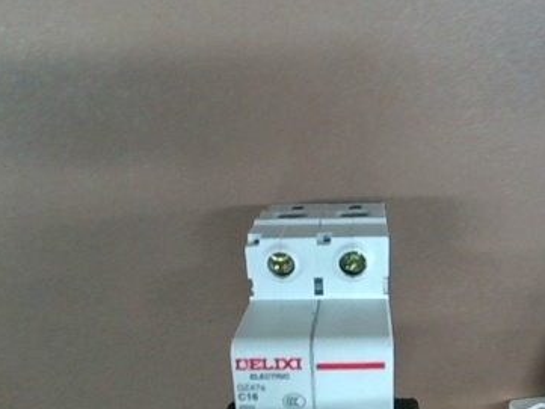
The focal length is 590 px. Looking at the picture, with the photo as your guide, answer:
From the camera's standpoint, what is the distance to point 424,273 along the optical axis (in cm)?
18.6

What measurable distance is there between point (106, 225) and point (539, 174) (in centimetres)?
13.9

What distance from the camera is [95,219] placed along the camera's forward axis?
0.196 metres

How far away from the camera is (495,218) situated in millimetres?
179

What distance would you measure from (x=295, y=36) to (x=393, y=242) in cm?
7.0

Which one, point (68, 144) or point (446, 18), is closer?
point (446, 18)

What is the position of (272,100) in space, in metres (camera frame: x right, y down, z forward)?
(0.000, -0.031, 0.179)

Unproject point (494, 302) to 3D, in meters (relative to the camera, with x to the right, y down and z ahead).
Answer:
(0.074, 0.033, 0.186)

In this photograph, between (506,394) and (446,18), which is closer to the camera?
(446,18)

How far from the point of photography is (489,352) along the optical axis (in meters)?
0.191

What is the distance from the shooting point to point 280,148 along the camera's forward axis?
182 mm

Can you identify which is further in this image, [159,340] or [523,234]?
[159,340]

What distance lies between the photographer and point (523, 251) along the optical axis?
7.10 inches

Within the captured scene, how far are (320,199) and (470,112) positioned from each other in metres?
0.053

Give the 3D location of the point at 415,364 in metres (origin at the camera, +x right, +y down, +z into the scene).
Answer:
(0.049, 0.055, 0.195)

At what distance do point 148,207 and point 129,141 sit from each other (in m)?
0.021

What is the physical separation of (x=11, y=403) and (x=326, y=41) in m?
0.166

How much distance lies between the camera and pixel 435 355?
0.193 metres

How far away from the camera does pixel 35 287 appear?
0.205 metres

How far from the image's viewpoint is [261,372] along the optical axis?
0.134 m

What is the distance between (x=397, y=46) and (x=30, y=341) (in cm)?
15.6
